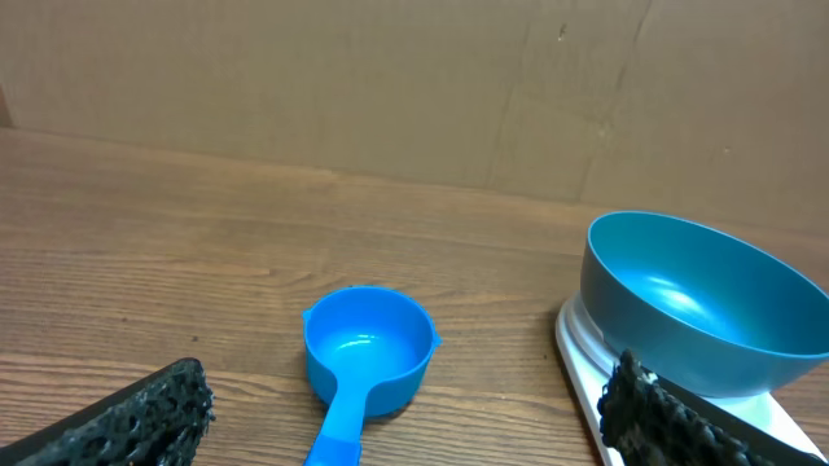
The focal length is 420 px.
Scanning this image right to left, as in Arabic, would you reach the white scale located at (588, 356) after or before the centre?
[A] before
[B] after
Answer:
A
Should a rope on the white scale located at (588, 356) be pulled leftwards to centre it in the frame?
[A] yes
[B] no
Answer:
A
